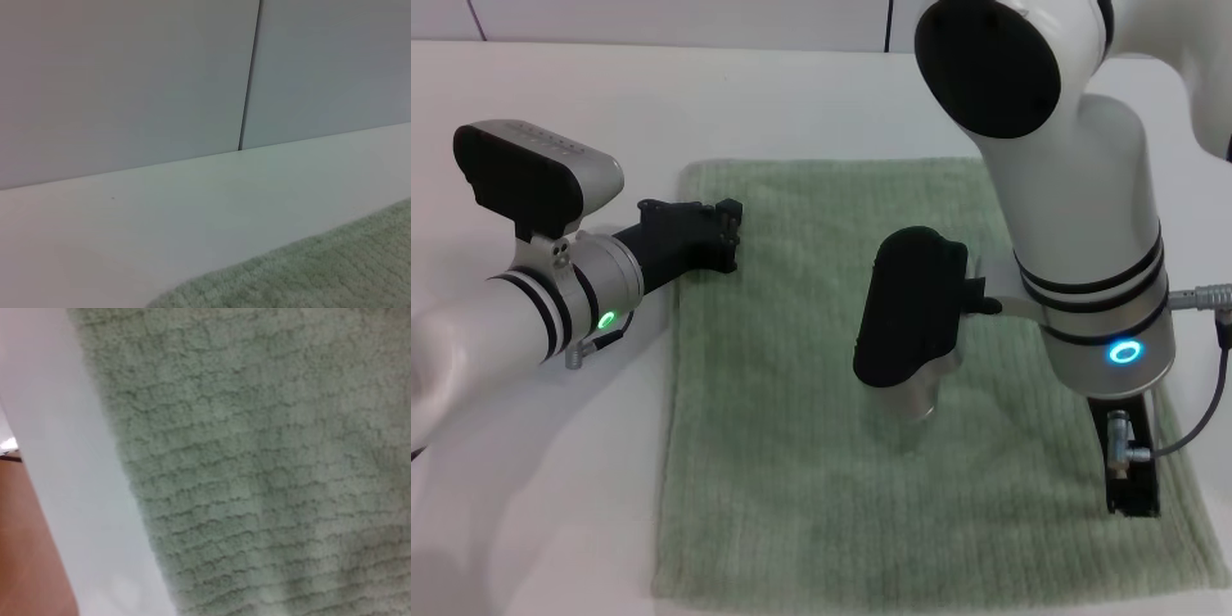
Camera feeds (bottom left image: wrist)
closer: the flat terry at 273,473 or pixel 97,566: the flat terry at 273,473
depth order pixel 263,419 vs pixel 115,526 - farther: pixel 115,526
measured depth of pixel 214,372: 6.4 inches
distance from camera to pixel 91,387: 6.8 inches
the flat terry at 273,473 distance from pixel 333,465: 0.9 inches
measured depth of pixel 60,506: 7.9 inches
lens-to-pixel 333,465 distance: 6.9 inches
